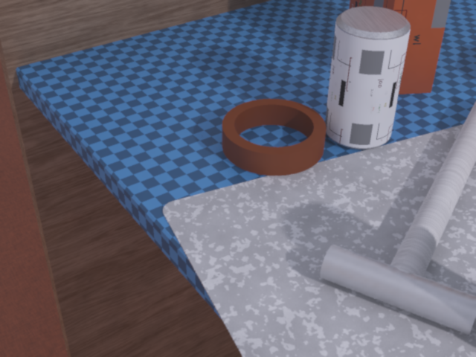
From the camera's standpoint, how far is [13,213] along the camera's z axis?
6.002 ft

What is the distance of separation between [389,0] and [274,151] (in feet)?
0.714

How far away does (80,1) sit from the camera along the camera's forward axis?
0.771m

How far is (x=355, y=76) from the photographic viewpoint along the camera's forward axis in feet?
1.925

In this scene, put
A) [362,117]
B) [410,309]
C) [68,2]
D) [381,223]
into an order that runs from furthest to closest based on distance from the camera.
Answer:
1. [68,2]
2. [362,117]
3. [381,223]
4. [410,309]

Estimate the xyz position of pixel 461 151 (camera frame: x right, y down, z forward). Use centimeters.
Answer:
(20.2, -2.4, 59.0)

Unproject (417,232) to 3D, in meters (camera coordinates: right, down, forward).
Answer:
(0.138, 0.041, 0.501)

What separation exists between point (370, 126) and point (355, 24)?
97 mm

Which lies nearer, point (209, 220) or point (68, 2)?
point (209, 220)

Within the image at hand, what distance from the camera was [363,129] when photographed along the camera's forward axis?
616mm

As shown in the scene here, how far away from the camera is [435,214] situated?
0.518 metres

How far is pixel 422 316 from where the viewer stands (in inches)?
17.99

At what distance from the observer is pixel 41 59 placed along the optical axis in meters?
0.779

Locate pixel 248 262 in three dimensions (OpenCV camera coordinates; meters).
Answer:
(0.008, 0.065, 0.509)

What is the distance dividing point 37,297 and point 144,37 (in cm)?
95.2

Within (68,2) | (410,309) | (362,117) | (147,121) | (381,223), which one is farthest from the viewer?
(68,2)

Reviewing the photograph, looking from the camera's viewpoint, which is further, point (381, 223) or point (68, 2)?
point (68, 2)

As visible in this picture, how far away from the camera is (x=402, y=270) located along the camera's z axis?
46.8 cm

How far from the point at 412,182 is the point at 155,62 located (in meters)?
0.347

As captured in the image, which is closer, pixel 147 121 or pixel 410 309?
pixel 410 309

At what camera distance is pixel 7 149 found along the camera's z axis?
208.1cm

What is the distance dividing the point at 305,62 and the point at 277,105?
0.151 meters

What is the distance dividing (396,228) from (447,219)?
0.041 meters
